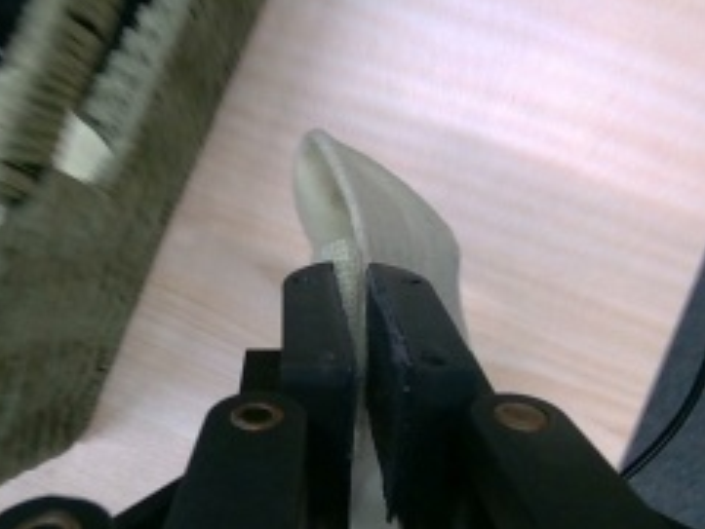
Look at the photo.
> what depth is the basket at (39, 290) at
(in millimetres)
149 mm
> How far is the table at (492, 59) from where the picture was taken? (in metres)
0.233 m
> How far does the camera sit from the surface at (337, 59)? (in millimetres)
233 mm
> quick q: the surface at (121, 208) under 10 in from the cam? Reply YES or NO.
YES
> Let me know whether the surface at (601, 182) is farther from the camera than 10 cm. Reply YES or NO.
YES
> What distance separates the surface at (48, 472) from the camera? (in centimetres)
22.9 cm
